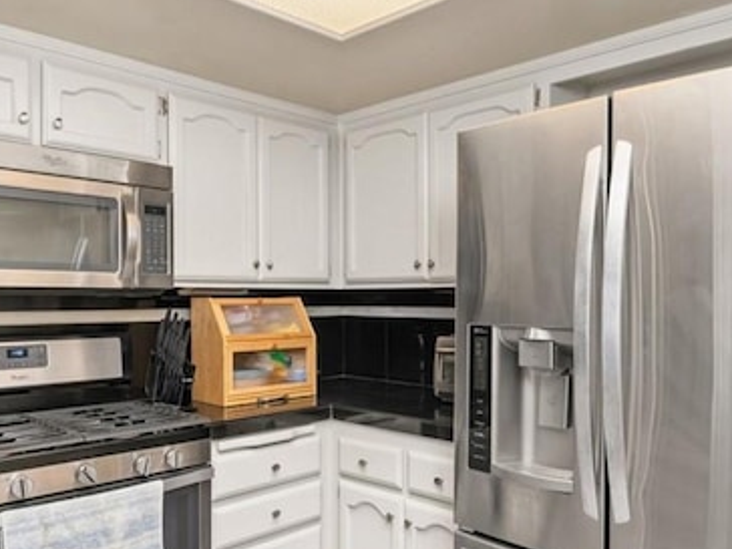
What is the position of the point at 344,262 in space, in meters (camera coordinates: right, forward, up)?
(-0.09, 2.95, 0.05)

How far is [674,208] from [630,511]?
0.65m

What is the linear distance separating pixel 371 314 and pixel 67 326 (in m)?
1.33

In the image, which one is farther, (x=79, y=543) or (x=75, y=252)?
(x=75, y=252)

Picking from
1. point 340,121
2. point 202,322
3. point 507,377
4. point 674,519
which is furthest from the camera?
point 340,121

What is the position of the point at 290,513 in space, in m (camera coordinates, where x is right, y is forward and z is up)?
(-0.26, 2.35, -0.85)

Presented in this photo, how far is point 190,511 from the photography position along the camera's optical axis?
2051 mm

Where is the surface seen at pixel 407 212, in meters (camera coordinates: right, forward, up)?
(0.17, 2.70, 0.25)

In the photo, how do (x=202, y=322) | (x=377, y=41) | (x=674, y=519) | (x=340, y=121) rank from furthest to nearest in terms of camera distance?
(x=340, y=121), (x=202, y=322), (x=377, y=41), (x=674, y=519)

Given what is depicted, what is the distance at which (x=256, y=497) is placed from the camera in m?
2.26

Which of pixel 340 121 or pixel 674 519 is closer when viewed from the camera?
pixel 674 519

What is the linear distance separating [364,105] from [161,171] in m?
0.94

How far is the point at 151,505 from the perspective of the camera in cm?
190

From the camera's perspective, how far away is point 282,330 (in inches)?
104

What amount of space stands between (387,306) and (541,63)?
4.38ft

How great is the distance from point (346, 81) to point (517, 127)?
3.53ft

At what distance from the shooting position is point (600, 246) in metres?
1.44

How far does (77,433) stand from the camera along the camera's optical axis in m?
1.90

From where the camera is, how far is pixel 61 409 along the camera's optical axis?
2.31m

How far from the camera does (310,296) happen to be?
10.7 feet

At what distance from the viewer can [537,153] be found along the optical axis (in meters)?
1.58

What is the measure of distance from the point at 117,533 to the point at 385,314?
161 centimetres
